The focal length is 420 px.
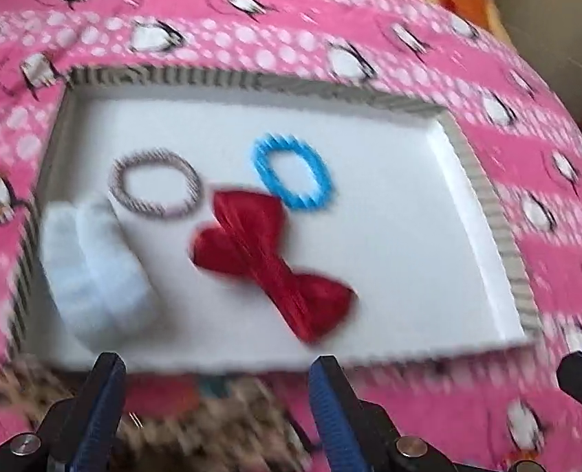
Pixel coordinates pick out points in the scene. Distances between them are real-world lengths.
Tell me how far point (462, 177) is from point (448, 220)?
4.5cm

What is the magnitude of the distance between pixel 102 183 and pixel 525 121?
0.478m

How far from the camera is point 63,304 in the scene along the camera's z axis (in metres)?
0.183

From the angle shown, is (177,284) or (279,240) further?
(279,240)

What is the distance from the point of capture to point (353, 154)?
344 millimetres

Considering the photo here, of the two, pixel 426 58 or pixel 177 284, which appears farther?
pixel 426 58

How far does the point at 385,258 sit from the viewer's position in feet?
0.973

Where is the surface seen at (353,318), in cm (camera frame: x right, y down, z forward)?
(4.0, 5.1, 26.3)

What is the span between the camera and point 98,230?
0.672 ft

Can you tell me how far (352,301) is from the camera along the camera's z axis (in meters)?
0.269

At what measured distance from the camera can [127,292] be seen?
0.190 meters

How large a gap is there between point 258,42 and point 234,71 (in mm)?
98

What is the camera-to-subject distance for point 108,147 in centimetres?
28.1

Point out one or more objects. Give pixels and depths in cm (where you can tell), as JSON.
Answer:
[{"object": "white fluffy scrunchie", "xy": [94, 268], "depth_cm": 19.1}, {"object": "brown-and-white ring bracelet", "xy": [156, 183]}, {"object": "red bow", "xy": [273, 262], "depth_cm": 24.3}, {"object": "white tray", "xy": [442, 255], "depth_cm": 31.6}, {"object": "blue bead bracelet", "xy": [294, 172]}]

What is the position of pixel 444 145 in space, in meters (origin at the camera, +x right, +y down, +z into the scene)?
(0.145, -0.084, 0.374)

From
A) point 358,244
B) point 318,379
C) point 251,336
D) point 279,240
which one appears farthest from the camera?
point 358,244

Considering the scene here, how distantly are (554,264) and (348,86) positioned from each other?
260 millimetres

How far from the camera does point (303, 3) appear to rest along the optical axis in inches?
16.99
